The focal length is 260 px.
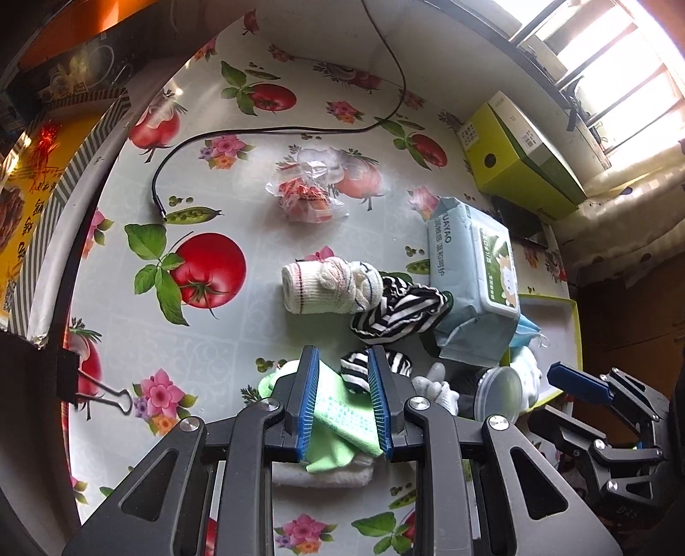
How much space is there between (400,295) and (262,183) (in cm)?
17.2

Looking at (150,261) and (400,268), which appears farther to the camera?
(400,268)

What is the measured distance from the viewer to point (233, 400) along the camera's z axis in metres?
0.184

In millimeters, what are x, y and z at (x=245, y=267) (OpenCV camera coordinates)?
(-81, -17, 216)

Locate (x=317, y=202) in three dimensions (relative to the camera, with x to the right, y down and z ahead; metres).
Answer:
(-0.021, -0.075, 0.225)

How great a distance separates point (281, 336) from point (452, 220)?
7.98 inches

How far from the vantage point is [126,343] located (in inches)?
6.39

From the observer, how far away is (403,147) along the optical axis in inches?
13.05

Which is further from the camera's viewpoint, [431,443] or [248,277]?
[248,277]

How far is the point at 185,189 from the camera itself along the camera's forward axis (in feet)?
0.693

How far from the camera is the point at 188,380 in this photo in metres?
0.175

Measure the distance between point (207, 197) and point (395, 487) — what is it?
13.31 inches

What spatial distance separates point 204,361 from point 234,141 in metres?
0.228

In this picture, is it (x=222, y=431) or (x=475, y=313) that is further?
(x=475, y=313)

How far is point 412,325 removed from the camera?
0.696ft

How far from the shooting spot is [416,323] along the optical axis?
0.703 feet

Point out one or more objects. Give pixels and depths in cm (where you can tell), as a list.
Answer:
- green cloth (343,417): 15.8 cm
- cream rolled sock (321,287): 19.3 cm
- white cloth (321,475)
- striped sock (358,372): 17.4 cm

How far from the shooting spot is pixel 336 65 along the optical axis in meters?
0.338
